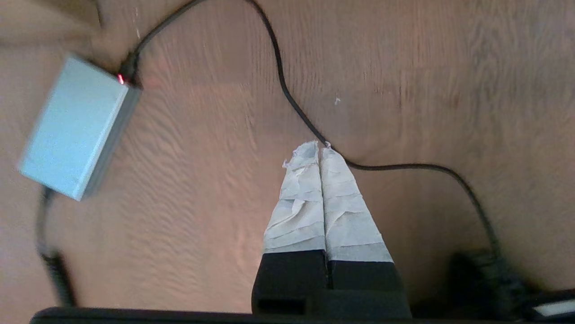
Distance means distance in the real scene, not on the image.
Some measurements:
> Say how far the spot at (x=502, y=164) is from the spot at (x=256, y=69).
About 51.7cm.
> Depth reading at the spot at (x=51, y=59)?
About 51.2cm.
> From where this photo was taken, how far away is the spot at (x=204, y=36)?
About 51.4cm.
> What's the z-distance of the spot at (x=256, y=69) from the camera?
About 52.7cm.
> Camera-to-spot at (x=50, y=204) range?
About 55.6cm.
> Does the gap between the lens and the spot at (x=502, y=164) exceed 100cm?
No.
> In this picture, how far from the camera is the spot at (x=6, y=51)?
About 50.8cm.
